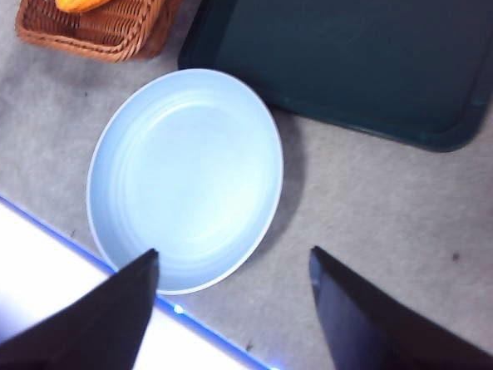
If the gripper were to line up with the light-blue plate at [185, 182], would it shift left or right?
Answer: left
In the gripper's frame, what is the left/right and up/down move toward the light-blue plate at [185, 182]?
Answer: left by 4.5 centimetres; down by 6.5 centimetres
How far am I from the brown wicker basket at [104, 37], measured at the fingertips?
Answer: 37.3 centimetres
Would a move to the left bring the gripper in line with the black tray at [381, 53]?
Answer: no
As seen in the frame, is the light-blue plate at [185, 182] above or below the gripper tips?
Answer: above
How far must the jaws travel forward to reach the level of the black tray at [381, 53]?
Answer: 20.1 centimetres
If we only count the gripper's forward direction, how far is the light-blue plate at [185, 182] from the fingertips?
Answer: 21.6 centimetres
